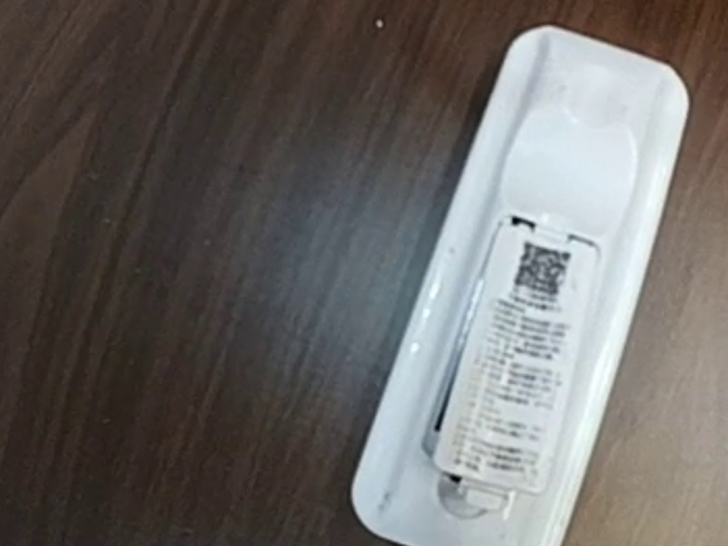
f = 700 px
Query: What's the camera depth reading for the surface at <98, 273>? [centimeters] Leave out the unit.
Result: 18.9
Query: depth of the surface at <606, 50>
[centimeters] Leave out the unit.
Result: 16.1
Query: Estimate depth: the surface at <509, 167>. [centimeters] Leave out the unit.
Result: 15.6
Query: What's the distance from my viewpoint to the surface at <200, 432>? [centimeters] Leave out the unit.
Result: 17.7
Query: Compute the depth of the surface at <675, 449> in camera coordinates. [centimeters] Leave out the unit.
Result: 15.8
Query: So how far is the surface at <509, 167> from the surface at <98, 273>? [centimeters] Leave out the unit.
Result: 11.6
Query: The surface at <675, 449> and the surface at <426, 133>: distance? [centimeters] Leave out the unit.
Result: 10.4
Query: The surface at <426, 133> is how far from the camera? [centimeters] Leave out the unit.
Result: 18.3
